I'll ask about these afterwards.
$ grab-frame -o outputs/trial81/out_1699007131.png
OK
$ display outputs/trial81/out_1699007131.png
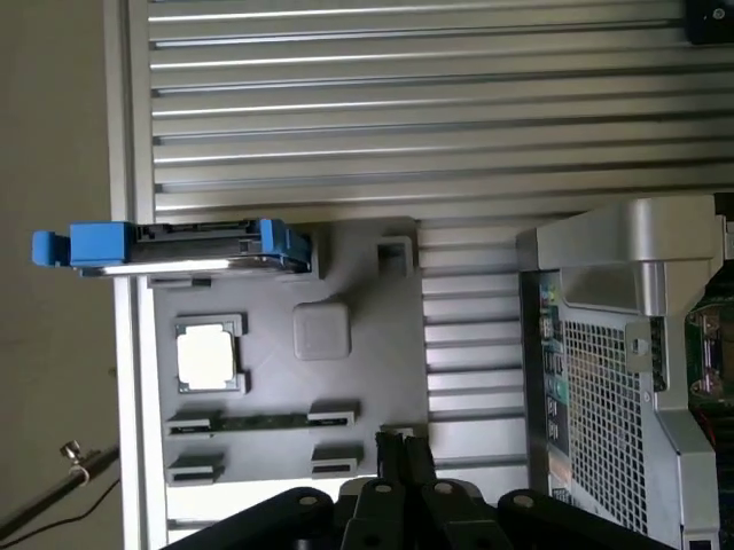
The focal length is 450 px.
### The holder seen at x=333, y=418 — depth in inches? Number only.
13.7

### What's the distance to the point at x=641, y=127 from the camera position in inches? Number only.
14.9

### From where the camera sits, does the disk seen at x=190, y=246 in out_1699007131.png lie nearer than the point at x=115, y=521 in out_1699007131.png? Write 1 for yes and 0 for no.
1

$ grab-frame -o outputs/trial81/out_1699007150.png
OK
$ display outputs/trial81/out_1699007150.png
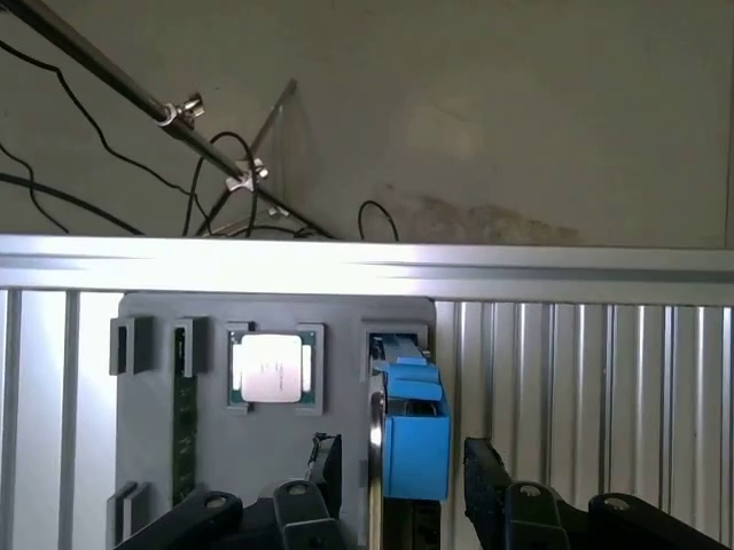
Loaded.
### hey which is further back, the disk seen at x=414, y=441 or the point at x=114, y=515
point at x=114, y=515

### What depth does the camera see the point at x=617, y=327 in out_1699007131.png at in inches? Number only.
9.7

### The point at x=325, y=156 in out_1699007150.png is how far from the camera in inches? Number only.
45.4

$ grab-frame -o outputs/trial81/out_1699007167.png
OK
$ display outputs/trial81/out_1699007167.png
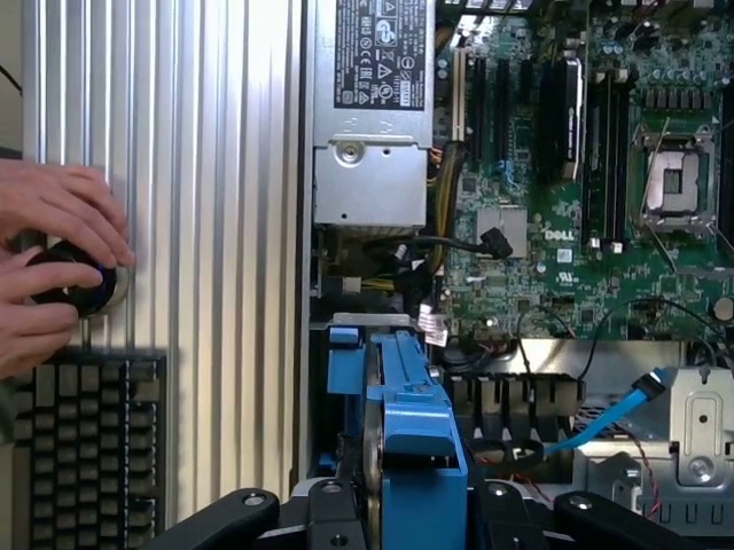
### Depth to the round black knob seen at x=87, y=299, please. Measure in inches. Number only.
14.8

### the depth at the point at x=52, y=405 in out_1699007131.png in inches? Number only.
47.9

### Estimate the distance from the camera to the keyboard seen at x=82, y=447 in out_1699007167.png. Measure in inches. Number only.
15.1

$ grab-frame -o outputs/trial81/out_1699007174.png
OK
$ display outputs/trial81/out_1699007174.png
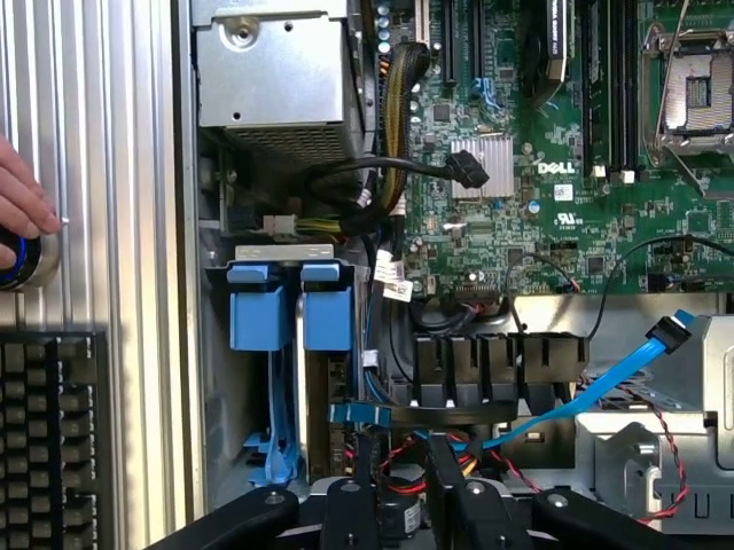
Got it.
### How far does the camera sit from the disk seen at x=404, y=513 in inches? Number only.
8.6

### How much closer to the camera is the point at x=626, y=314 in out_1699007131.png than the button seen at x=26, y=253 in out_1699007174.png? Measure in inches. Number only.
4.4

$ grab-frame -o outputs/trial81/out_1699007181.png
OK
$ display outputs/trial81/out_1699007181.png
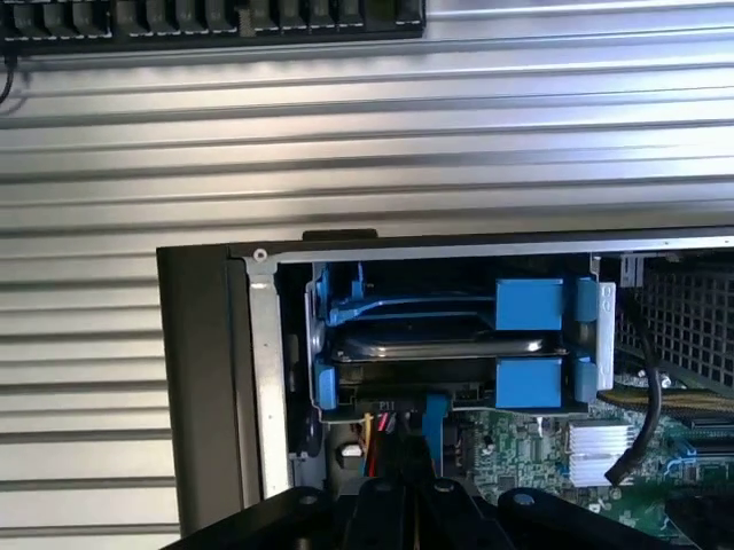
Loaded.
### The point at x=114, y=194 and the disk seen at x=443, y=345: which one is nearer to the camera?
disk seen at x=443, y=345

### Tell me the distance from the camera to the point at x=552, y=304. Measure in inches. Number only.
7.1

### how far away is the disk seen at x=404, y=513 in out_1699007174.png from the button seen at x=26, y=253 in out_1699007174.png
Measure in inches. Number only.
13.4

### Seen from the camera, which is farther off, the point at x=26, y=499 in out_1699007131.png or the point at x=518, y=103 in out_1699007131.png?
point at x=26, y=499 in out_1699007131.png

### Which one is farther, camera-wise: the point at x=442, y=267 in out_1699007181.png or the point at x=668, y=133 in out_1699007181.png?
point at x=668, y=133 in out_1699007181.png

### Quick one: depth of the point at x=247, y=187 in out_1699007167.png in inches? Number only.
16.5

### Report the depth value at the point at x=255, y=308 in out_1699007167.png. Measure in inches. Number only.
16.6

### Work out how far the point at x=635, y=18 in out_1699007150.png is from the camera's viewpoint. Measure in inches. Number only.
46.0

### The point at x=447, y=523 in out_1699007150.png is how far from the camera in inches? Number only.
11.8

